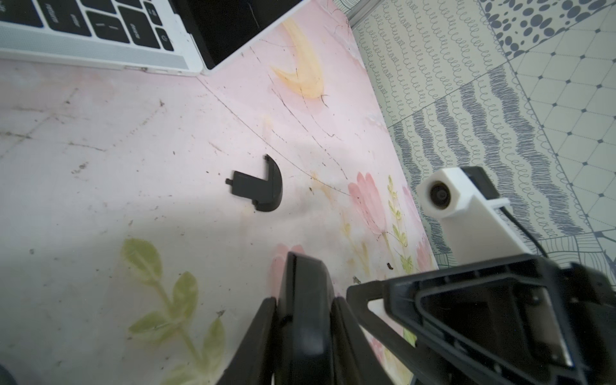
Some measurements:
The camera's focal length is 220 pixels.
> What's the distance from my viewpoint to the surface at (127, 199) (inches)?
I'd estimate 4.8 inches.
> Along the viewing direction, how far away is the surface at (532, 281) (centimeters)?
10.4 centimeters.
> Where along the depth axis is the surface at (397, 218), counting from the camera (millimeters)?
Around 418 millimeters.
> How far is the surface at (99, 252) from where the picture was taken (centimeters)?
The depth is 10.6 centimeters.
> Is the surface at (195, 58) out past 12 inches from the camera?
no
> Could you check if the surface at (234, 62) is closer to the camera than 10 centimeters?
no
